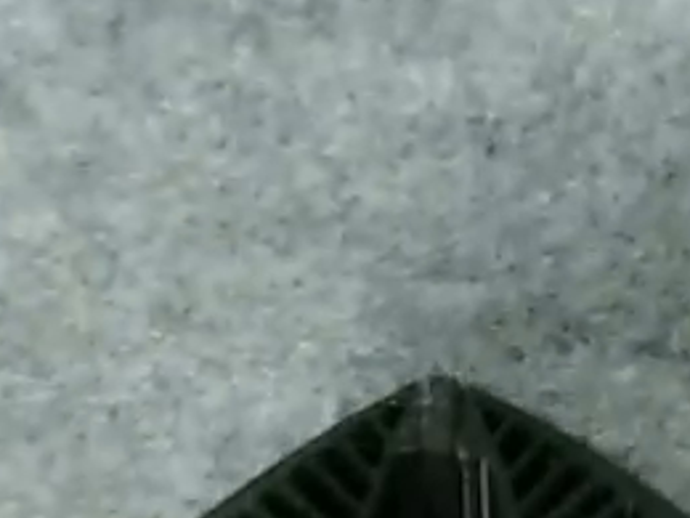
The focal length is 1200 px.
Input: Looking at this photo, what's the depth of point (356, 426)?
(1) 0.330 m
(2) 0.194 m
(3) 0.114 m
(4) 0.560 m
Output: (3) 0.114 m
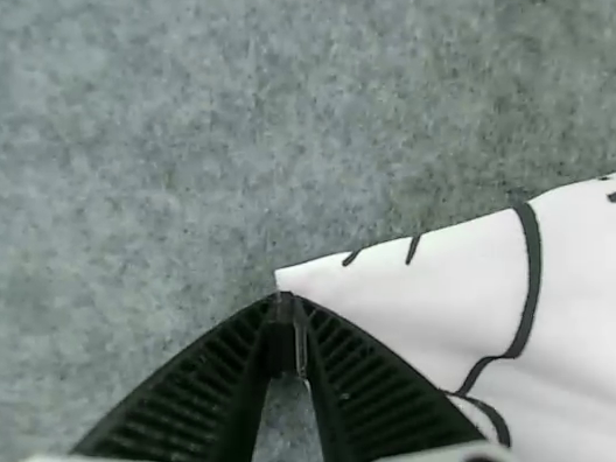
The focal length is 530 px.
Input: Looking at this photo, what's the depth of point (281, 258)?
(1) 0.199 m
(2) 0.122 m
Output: (2) 0.122 m
